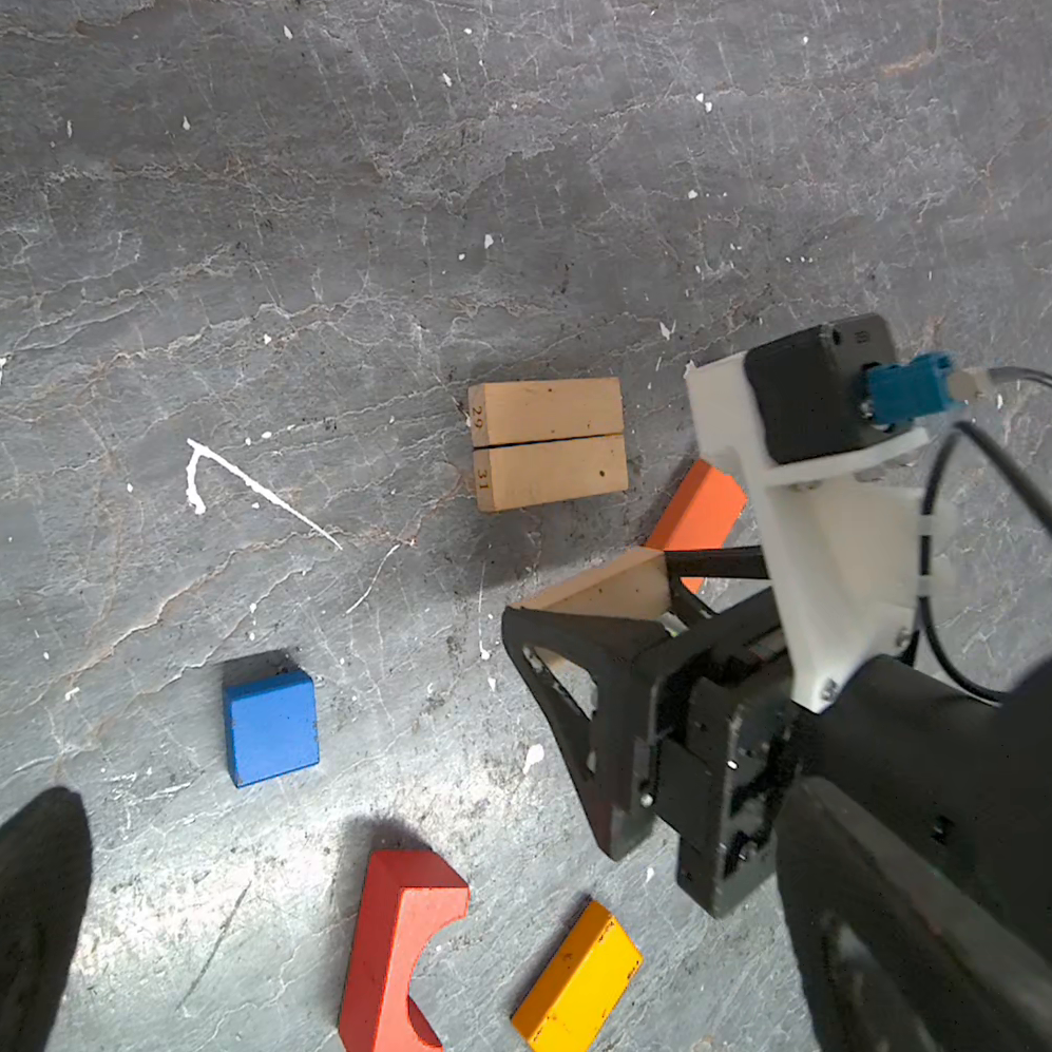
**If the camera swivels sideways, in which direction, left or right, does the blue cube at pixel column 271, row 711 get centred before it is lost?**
left

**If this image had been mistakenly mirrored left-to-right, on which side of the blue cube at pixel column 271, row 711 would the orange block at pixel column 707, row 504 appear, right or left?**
left

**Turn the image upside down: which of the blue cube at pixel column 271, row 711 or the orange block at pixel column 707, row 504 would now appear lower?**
the orange block

